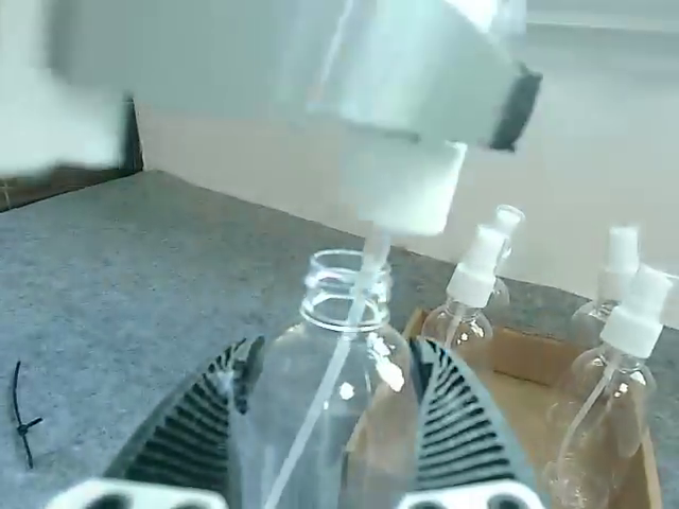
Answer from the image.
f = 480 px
Query: Tell me how far into the scene point (237, 354) sits, measured from the camera.
(A) 5.2 cm
(B) 11.2 cm
Result: B
Query: the depth at the open bottle at (324, 415)?
(A) 59.3 cm
(B) 10.5 cm
(C) 18.8 cm
(D) 33.3 cm
Result: B
Query: Of point (177, 363) and point (33, 283), which has the smaller depth?
(A) point (33, 283)
(B) point (177, 363)
Result: B
Query: From this vantage point, how far off is the thin dip tube at (360, 292)?
(A) 11.3 cm
(B) 5.9 cm
Result: A
